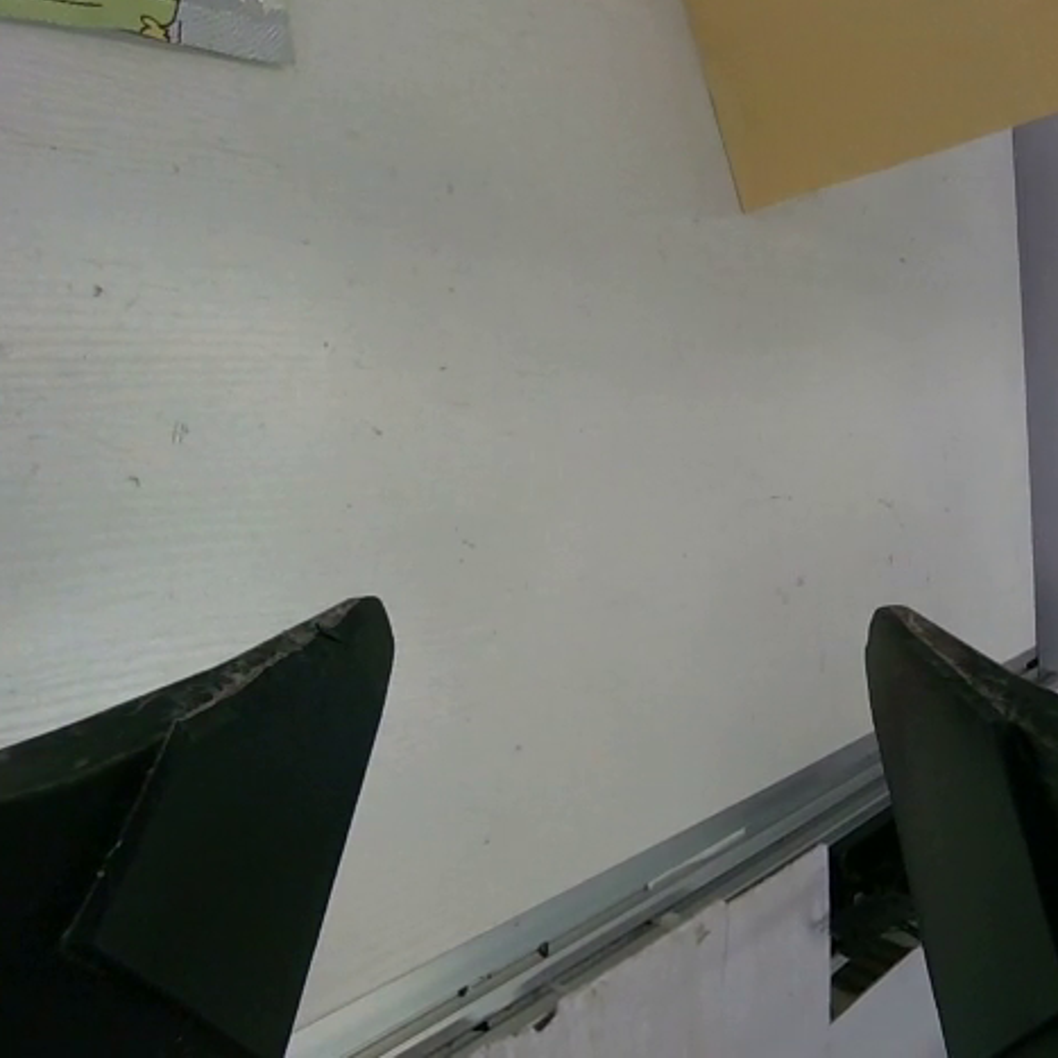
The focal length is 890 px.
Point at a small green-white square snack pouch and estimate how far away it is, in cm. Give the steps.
Pixel: (232, 14)
Opposite edges: (1, 16), (286, 16)
Span in pixels = 286 - 1 = 285 px
Physical span ~ 8.1 cm
Depth = focal length * physical span / span in pixels = 890 * 8.1 / 285 = 25.3 cm
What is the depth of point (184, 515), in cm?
27.3
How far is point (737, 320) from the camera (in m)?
0.46
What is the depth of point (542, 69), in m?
0.37
